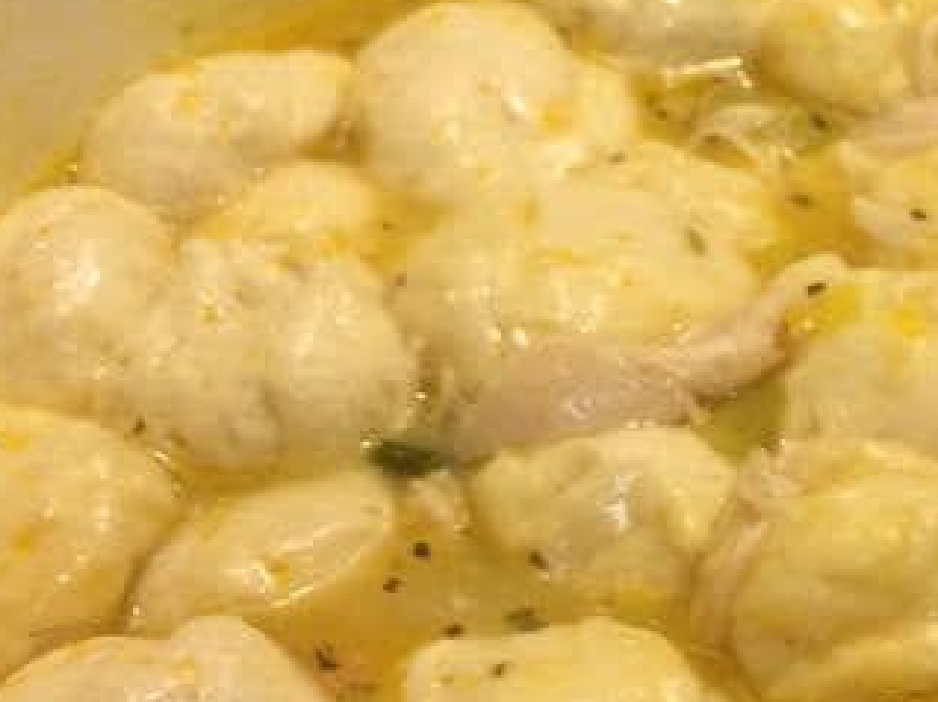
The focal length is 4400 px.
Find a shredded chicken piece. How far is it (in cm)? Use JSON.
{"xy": [635, 373], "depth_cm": 49.3}
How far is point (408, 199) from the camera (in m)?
0.521
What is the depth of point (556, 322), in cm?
49.5
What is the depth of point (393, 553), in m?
0.482
